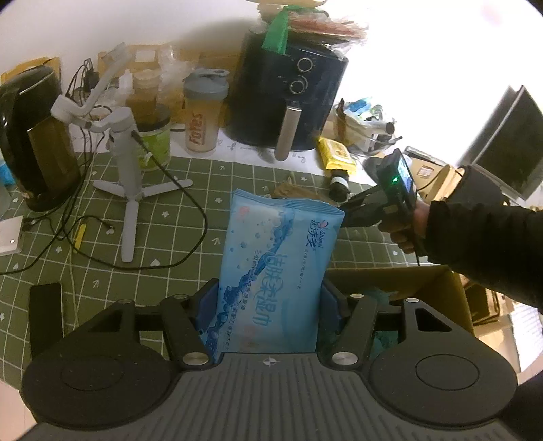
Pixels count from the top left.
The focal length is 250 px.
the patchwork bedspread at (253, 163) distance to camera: No patchwork bedspread visible
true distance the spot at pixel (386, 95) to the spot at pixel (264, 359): 42 inches
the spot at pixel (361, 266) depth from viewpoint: 18 inches
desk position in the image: (101, 271)
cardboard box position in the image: (437, 288)
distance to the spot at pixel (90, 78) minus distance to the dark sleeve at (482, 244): 11 inches
